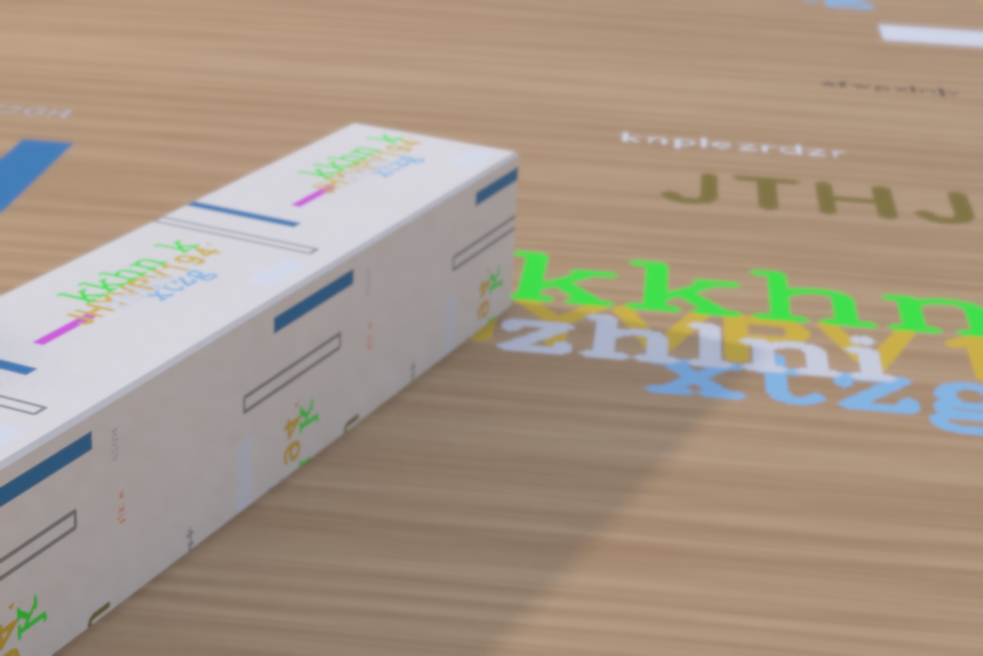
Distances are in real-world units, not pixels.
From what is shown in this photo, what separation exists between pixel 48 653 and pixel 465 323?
149 millimetres

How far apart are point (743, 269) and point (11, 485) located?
0.241 m

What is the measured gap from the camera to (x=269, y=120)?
0.586 meters

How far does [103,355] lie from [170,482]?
24 mm

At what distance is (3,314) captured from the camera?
0.336 meters

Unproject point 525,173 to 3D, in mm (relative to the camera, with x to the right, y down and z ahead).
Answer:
(9, -43, 550)

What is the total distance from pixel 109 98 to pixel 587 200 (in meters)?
0.161

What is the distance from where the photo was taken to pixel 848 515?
0.365 m

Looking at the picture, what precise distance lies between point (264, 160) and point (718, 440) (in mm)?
202

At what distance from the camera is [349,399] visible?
1.263ft

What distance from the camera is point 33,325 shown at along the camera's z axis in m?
0.333

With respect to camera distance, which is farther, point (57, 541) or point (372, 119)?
point (372, 119)

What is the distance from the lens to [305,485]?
1.199ft

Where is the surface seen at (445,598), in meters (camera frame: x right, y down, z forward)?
(-0.008, 0.045, 0.330)

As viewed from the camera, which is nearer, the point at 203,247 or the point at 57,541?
the point at 57,541

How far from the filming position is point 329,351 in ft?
1.223

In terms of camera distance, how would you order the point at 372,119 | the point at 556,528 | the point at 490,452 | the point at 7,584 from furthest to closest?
the point at 372,119, the point at 490,452, the point at 556,528, the point at 7,584

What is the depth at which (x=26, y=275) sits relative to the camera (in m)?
0.458

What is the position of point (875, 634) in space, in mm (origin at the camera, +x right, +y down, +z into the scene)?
(63, 50, 325)

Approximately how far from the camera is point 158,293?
349 mm

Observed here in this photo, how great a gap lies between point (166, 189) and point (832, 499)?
0.223 m

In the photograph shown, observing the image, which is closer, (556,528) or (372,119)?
(556,528)

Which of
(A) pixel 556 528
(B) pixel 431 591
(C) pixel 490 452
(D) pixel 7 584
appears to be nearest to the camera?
(D) pixel 7 584
